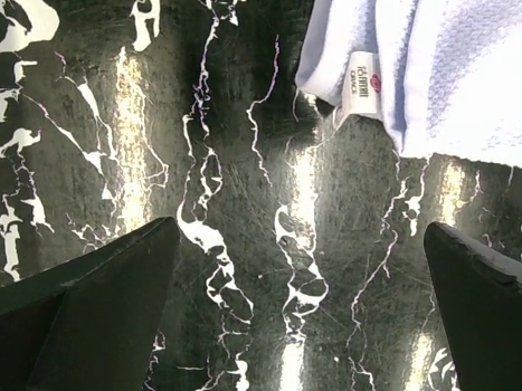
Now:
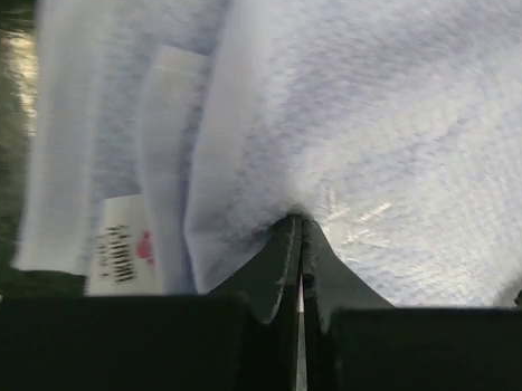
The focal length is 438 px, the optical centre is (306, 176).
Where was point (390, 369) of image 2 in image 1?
on the gripper
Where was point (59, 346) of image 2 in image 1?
on the gripper
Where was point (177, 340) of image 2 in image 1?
on the gripper
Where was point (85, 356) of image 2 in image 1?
on the gripper
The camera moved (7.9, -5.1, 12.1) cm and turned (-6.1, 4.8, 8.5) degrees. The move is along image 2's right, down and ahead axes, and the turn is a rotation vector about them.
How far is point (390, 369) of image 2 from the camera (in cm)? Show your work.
Match in image 1: it moves with the camera, so can't triangulate
Estimated depth ≈ 3.1 cm
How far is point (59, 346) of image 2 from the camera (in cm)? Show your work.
Match in image 1: it moves with the camera, so can't triangulate
Estimated depth ≈ 3.2 cm
